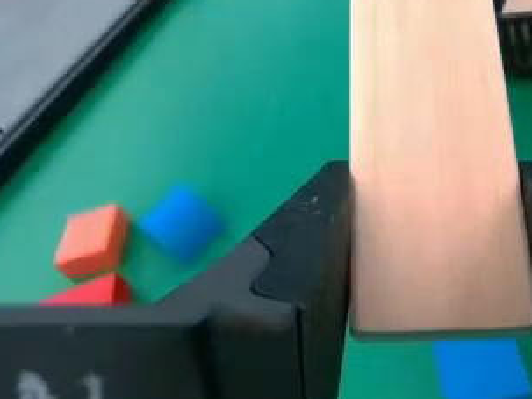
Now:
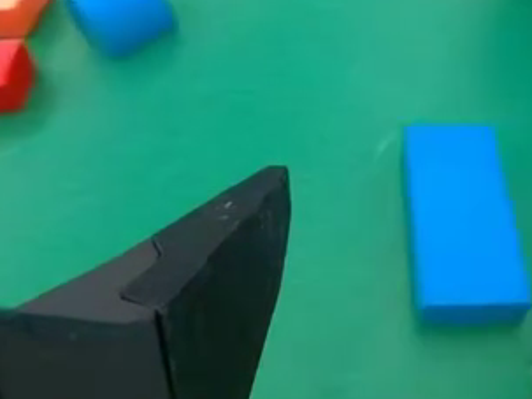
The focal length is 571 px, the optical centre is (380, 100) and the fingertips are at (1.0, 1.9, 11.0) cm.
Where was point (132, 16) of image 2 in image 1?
[191, 229]
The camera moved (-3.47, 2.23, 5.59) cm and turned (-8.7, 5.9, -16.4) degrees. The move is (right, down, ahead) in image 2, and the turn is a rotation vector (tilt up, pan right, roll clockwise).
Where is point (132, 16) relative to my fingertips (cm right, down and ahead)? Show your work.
Same point in image 1: (191, 229)
Lens distortion: small
Corrected for the turn = (191, 229) rotated by (8.7, -5.9, 16.4) degrees = (110, 77)
Disparity in y = 77 − 16 = 61 px
Pixels from centre = 77 − 100 = -23 px
Depth = (focal length × move down − pixels from centre × move ahead) ÷ disparity = (571 × 2.23 − (-23) × 5.59) ÷ 61 = (1273.33 − (-128.57)) ÷ 61 = 1401.9 ÷ 61 = 23.0 cm
Right of the camera = (x − centre x) × depth ÷ focal length = (132 − 380) × 23.0 ÷ 571 = -10.0 cm
Down from the camera = (y − centre y) × depth ÷ focal length = (16 − 100) × 23.0 ÷ 571 = -3.4 cm
From the fingertips = (right, down, depth) − fingertips = (-10.0, -3.4, 23.0) − (1.0, 1.9, 11.0) = (-11.0, -5.3, 12.0) cm
Would the fingertips close on that exact spot? no
